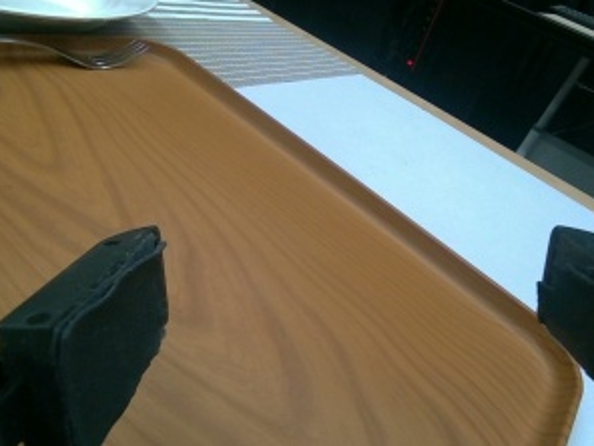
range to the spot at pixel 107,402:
7.3 cm
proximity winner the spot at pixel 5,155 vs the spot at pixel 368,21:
The spot at pixel 5,155
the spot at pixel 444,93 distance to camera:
176.6 cm
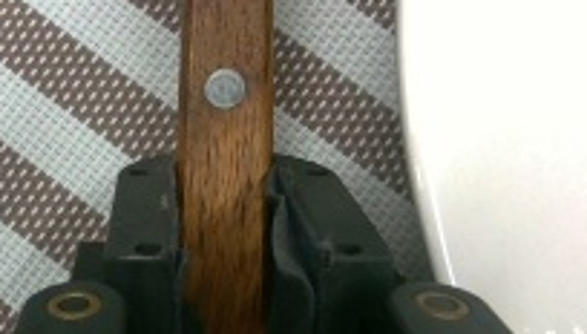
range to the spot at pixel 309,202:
8.8 cm
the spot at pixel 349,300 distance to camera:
7.8 cm
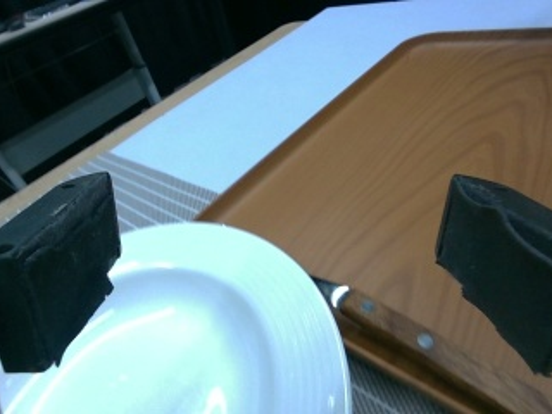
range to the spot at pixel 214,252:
20.8 cm
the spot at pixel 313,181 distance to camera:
28.4 cm
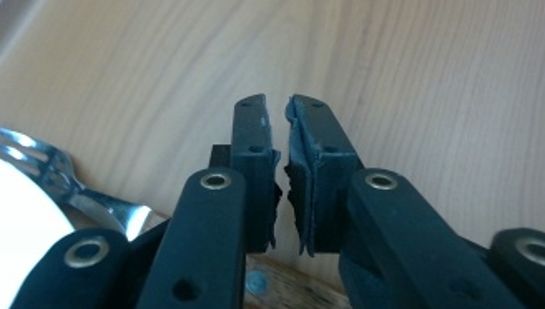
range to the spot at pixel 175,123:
13.9 cm
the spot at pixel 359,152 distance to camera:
12.3 cm
